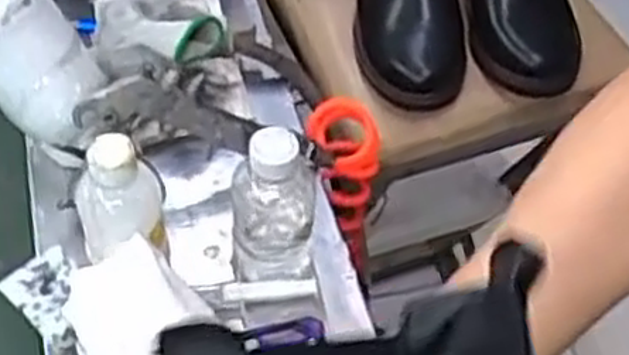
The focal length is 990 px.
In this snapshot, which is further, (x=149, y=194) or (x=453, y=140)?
(x=453, y=140)

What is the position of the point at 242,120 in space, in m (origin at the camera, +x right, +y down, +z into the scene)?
(-0.058, -0.045, 0.790)

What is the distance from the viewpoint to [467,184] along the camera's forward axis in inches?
51.92

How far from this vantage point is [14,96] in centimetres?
72.3

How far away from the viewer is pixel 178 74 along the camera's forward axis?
73.8 centimetres

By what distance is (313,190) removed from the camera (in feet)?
2.32

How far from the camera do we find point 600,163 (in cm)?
44.0

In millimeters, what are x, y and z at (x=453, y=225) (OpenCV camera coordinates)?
(180, 62, 1349)

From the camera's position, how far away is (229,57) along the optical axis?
2.845 feet

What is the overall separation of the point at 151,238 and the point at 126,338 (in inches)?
2.82

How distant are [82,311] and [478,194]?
0.77 meters

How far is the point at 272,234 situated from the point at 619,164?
340 millimetres

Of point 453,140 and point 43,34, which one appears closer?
point 43,34

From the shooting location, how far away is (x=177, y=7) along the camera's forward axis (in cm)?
89.4

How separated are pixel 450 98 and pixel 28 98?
0.38 metres

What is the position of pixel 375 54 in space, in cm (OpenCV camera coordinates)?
(5.6, -11.7, 93.9)

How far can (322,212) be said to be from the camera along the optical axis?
2.473ft

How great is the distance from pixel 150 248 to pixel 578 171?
0.33m

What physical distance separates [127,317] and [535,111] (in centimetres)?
46.0

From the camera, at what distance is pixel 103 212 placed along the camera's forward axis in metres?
0.66
